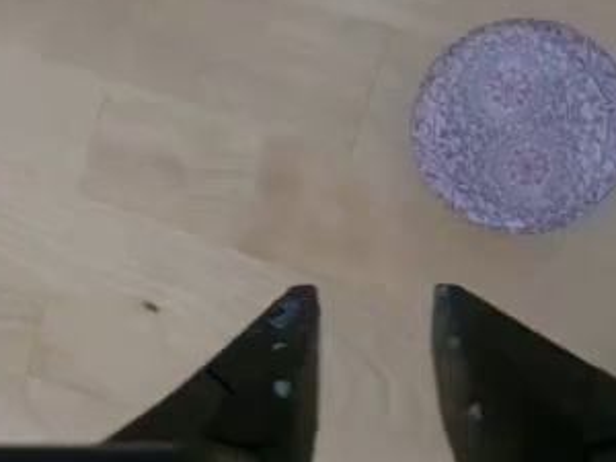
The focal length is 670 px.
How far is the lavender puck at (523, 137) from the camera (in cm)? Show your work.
True span ≈ 6.0 cm
Opposite edges: (523, 19), (523, 233)
Apparent span = 233 − 19 = 214 px
Depth = focal length × true span ÷ apparent span = 670 × 6.0 ÷ 214 = 18.8 cm
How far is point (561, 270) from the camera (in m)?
0.224
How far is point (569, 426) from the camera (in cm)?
6.1
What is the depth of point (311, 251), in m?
0.246
